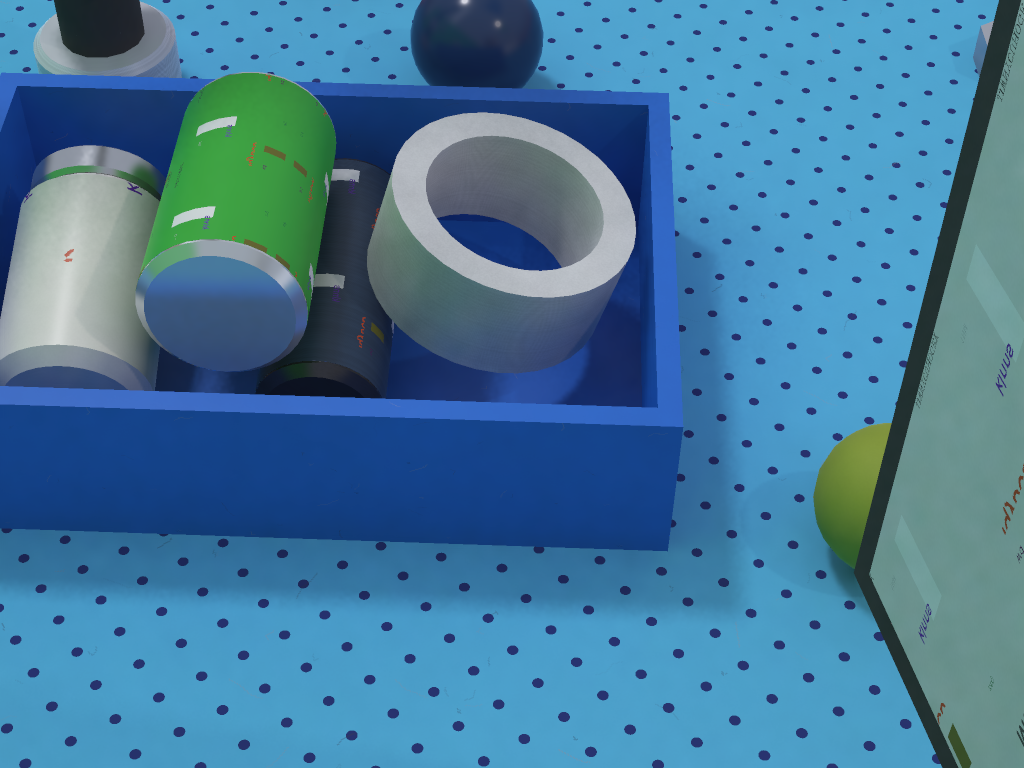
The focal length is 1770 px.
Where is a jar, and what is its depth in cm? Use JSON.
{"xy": [81, 274], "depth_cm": 71.0}
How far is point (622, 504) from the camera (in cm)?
68.9
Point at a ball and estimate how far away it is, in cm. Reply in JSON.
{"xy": [477, 42], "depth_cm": 85.4}
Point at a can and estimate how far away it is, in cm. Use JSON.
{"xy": [239, 225], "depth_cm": 66.4}
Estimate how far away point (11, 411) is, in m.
0.661
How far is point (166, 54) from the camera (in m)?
0.878
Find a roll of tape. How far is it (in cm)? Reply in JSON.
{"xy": [477, 290], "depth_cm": 69.3}
